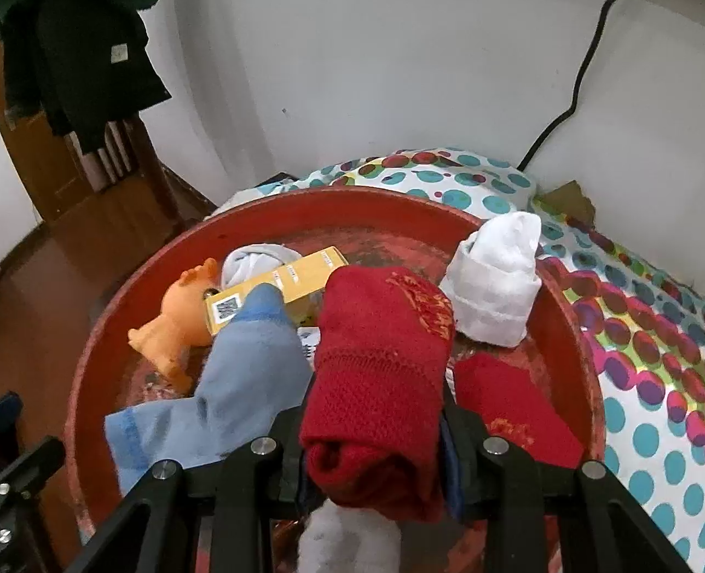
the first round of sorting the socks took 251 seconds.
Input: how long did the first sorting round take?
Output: the first sorting round took 251 seconds.
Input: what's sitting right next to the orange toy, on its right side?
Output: a yellow box is right next to the orange toy.
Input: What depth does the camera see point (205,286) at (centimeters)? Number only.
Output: 20.0
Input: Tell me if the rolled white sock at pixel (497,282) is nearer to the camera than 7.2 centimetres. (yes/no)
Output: no
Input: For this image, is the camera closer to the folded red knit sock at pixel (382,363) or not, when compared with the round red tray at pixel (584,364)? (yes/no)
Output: yes
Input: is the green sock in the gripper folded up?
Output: the sock in the gripper is folded up, but it's red, not green.
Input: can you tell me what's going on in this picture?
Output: a black gripper is holding a folded sock over a round reddish tray with more socks, a small toy and a box in it. the tray is on a white cloth with colorful dots, against a pale wall. there's a wooden floor and some dark clothing off to the left.
